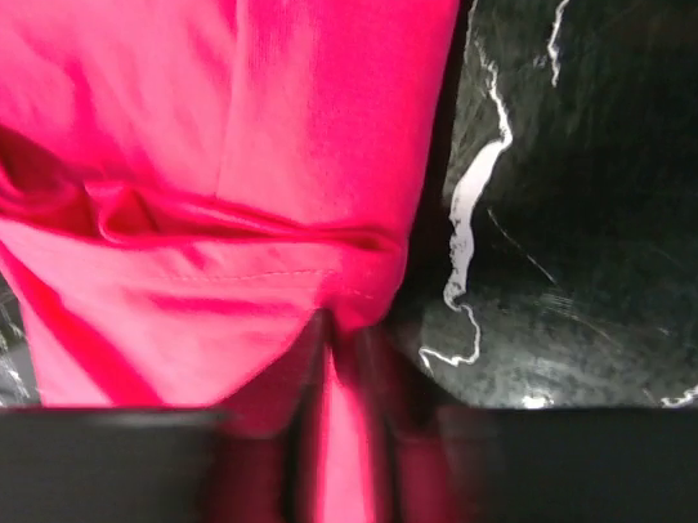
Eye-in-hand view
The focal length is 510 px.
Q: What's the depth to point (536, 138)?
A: I'd say 10.7 centimeters.
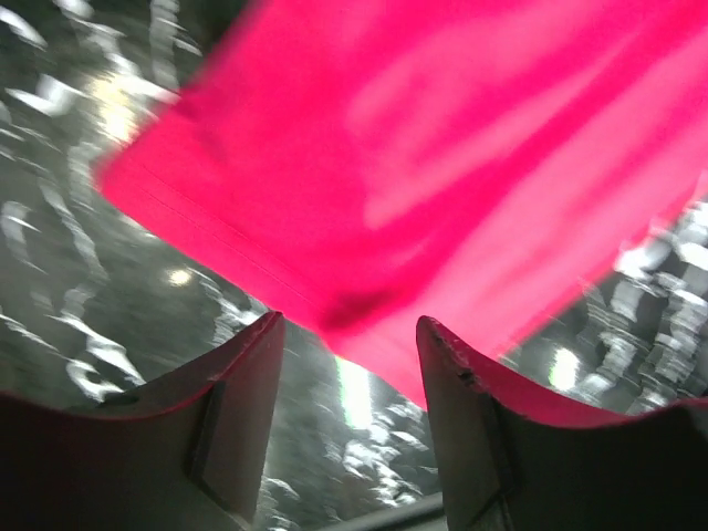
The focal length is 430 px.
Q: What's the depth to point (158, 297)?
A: I'd say 18.8 centimeters.
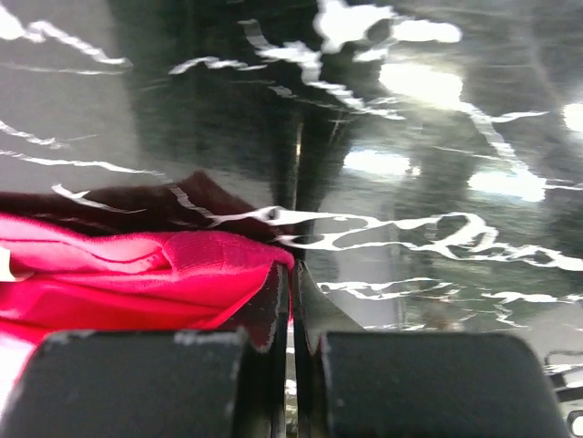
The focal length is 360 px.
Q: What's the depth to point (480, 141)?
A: I'd say 9.3 centimeters.
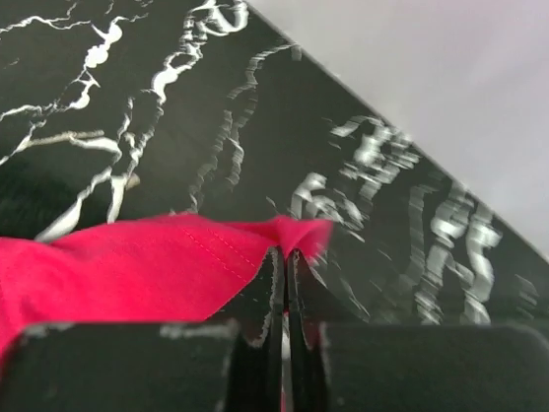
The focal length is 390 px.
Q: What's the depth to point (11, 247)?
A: I'd say 16.1 centimeters.
